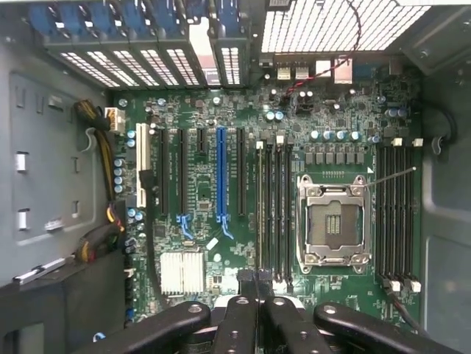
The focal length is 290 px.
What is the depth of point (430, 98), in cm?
28.7
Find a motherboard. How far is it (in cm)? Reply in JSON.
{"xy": [266, 172], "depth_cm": 30.2}
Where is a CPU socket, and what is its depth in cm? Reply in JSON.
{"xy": [333, 212], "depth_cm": 30.1}
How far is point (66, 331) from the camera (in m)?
0.20
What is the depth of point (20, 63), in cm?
19.1
